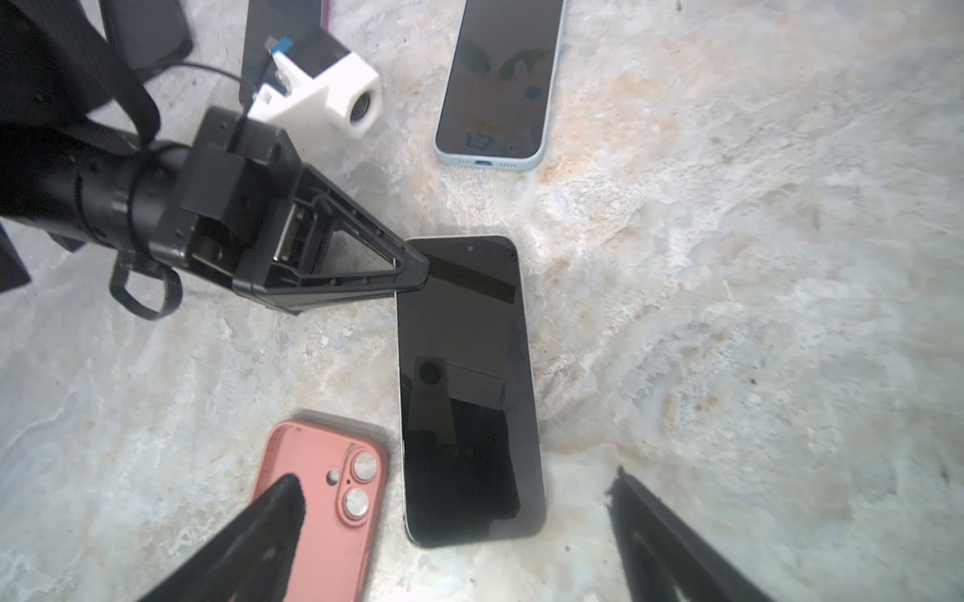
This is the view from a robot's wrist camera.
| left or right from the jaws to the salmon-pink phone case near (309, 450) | left |
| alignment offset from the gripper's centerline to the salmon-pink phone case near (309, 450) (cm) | left: 8.4, down: 7.5 |
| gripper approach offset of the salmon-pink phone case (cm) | 8.1 |
